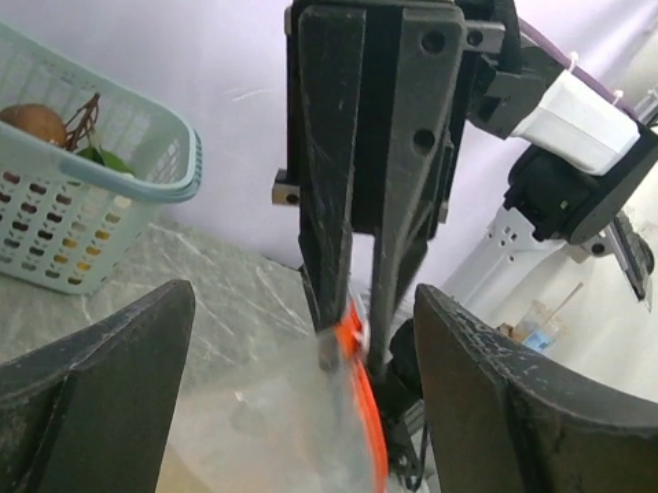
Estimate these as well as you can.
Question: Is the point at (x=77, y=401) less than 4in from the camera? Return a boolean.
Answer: True

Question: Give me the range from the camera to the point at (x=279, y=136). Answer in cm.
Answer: 78.4cm.

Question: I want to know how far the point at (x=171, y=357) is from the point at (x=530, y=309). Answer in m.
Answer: 1.111m.

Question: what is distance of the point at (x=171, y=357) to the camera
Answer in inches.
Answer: 5.1in.

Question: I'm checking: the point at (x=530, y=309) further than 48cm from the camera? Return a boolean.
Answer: True

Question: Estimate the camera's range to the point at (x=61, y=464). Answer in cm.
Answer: 7.7cm.

